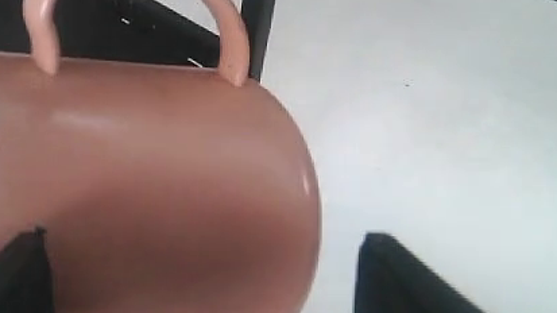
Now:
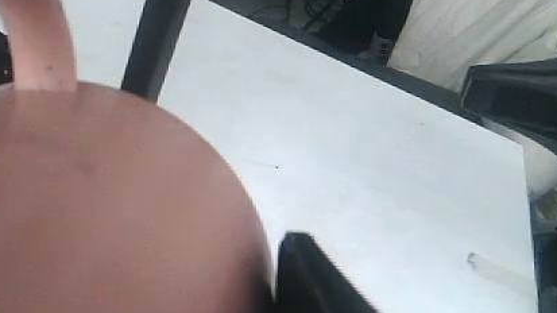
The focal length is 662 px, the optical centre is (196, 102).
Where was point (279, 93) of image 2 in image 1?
[411, 15]
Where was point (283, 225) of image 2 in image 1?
[414, 137]
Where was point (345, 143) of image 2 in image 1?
[480, 57]
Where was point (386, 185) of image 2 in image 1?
[522, 93]
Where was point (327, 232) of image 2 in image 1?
[458, 141]
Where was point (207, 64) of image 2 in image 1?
out of view
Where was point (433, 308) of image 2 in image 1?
out of view
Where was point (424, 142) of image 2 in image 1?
out of view
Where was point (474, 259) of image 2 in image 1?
out of view
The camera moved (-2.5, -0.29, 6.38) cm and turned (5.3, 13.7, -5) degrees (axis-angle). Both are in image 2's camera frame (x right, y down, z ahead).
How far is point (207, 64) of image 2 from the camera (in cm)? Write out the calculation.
In image 1: out of view, so can't triangulate
Estimated depth ≈ 63.5 cm
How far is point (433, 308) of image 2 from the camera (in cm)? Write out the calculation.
In image 1: out of view, so can't triangulate
Estimated depth ≈ 45.1 cm
